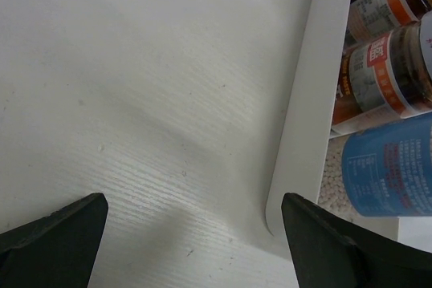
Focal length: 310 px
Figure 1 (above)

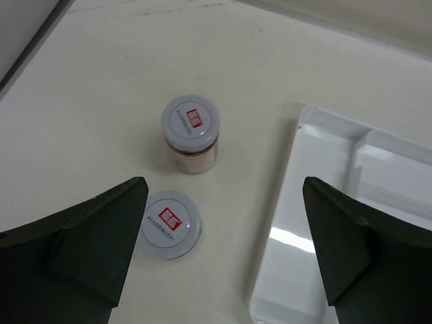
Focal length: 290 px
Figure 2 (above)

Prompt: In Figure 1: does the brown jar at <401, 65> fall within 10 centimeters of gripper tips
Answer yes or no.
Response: No.

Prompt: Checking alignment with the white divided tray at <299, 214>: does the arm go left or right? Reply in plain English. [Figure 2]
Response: For the white divided tray at <299, 214>, it's right.

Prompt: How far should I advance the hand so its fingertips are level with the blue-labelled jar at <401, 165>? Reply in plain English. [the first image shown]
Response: 2.3 centimeters along the approach axis.

